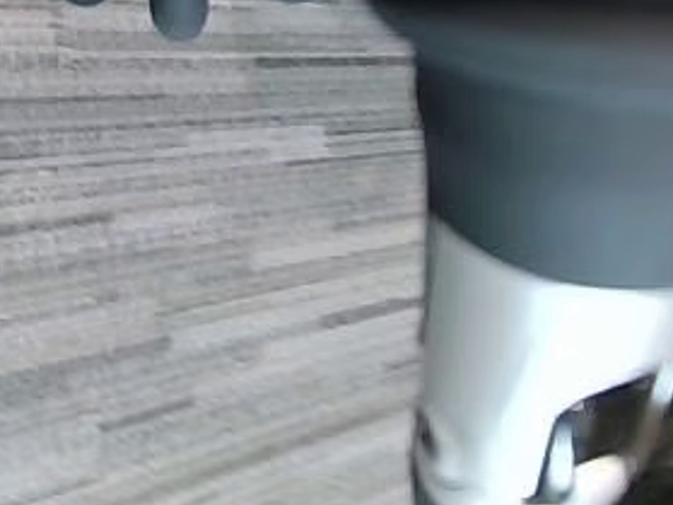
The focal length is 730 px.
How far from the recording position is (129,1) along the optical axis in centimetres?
60.3

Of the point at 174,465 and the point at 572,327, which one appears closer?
the point at 572,327

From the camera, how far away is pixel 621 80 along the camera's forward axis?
0.053 m

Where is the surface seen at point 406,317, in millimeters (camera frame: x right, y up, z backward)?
(78, -70, -859)

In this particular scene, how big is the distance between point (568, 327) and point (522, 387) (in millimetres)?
14

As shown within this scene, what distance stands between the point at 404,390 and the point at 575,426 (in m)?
0.780

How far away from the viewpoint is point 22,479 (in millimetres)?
602

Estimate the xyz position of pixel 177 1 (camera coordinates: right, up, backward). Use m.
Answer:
(-0.037, 0.058, -0.161)

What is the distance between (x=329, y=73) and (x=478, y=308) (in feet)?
2.319

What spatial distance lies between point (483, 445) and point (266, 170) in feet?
2.061

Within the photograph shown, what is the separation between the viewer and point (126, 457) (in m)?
0.658

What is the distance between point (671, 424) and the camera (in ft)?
3.747

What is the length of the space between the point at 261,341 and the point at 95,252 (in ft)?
0.655

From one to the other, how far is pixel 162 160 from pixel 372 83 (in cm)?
26.8

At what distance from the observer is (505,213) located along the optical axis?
0.064 metres

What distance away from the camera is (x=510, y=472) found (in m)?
0.105

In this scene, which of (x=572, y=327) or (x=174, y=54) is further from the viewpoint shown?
(x=174, y=54)

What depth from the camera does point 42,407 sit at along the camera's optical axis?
23.79 inches

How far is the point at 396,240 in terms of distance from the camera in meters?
0.838

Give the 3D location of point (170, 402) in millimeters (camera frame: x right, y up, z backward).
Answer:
(-152, -134, -679)

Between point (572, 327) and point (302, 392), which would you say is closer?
point (572, 327)
